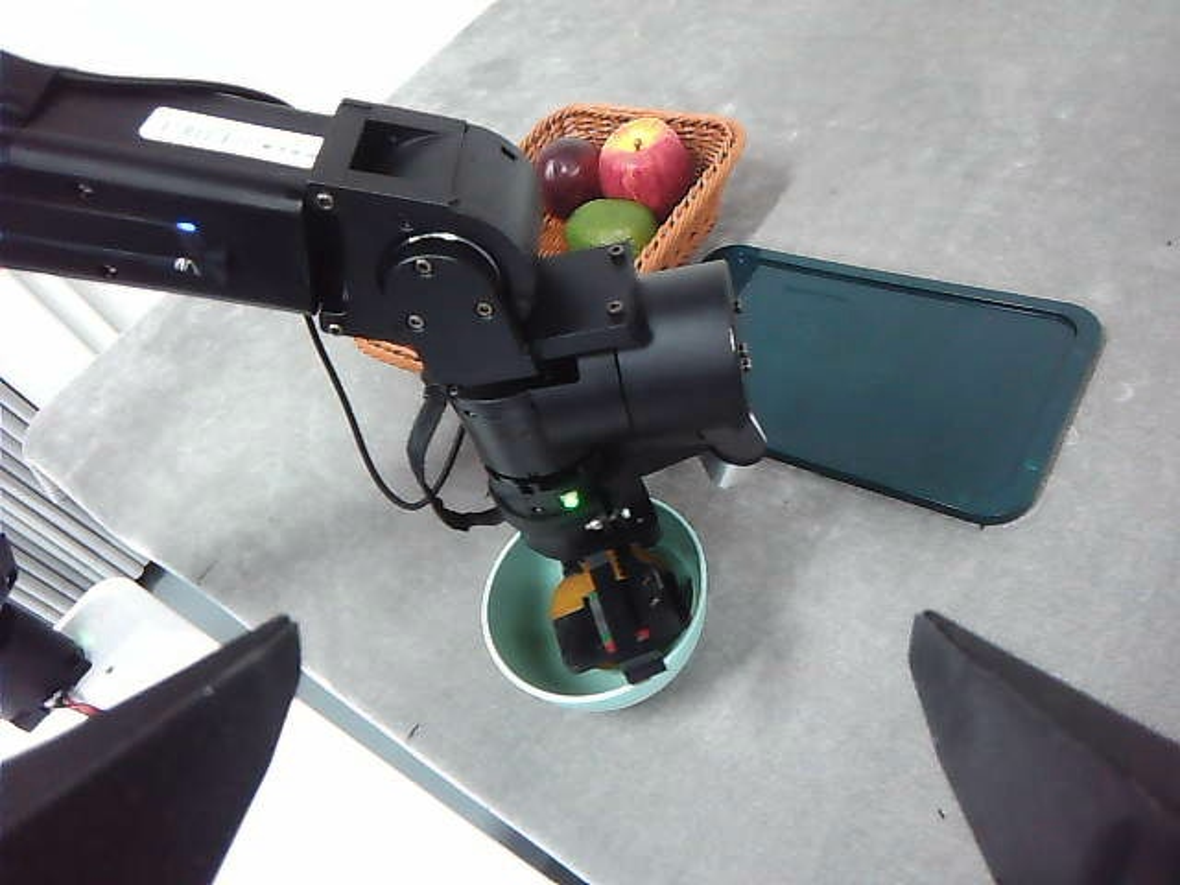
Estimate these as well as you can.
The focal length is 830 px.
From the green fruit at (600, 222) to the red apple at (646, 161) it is 2.3 inches.
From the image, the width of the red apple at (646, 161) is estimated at 2.7 inches.
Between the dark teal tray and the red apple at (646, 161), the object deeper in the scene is the red apple.
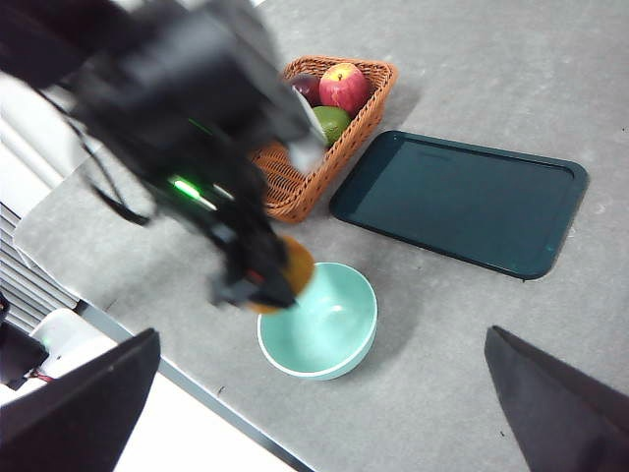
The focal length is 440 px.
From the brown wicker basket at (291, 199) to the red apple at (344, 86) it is 7.6 inches.
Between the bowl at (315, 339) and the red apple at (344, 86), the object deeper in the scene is the red apple.
